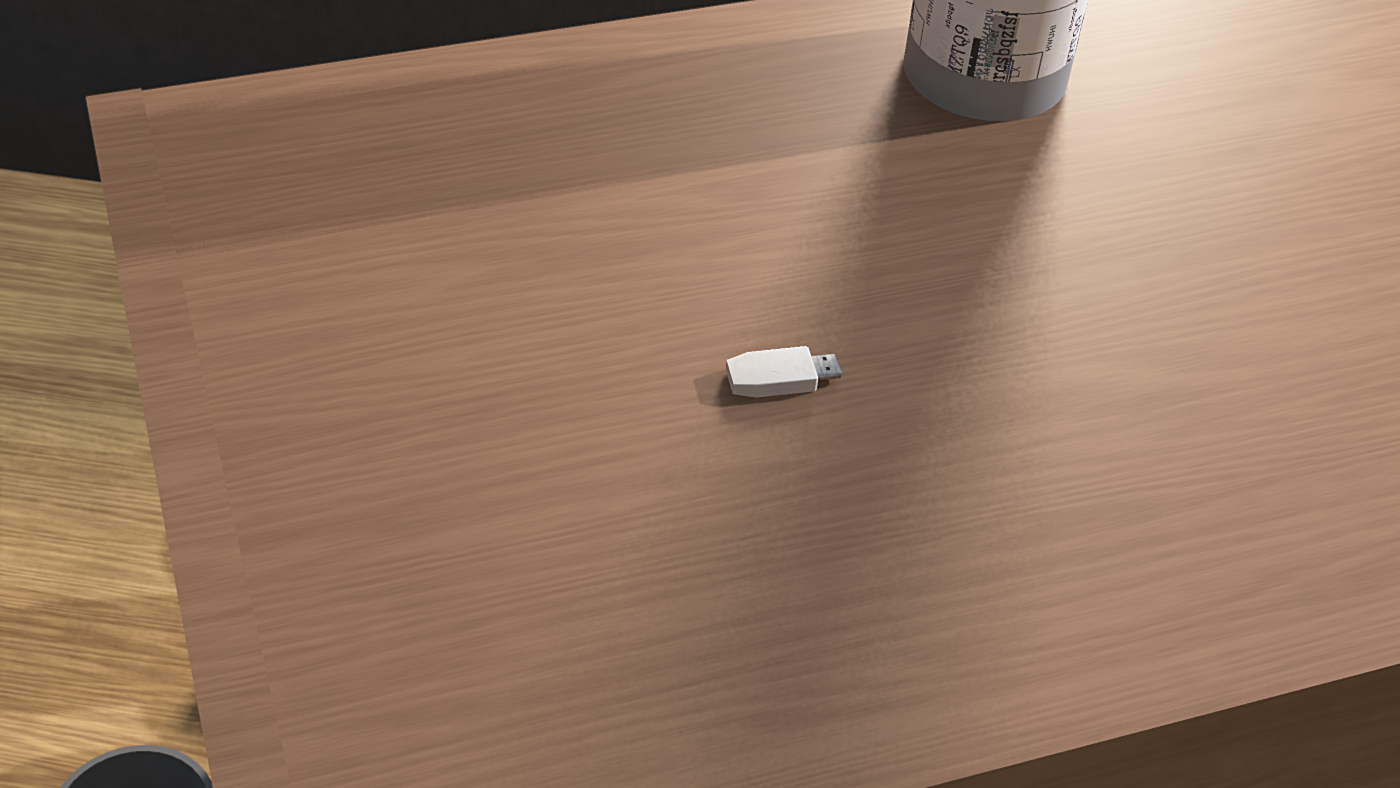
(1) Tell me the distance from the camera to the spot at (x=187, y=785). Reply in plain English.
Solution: The spot at (x=187, y=785) appears at a camera distance of 32.9 inches.
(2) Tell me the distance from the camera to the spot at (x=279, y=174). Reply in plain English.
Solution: The spot at (x=279, y=174) appears at a camera distance of 22.2 inches.
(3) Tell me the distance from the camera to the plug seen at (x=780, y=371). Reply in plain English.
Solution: The plug seen at (x=780, y=371) appears at a camera distance of 20.2 inches.
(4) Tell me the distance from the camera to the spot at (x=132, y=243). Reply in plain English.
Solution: The spot at (x=132, y=243) appears at a camera distance of 21.3 inches.
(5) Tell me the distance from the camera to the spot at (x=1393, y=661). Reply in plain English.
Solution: The spot at (x=1393, y=661) appears at a camera distance of 18.3 inches.
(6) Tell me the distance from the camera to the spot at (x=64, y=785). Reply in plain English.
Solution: The spot at (x=64, y=785) appears at a camera distance of 32.0 inches.
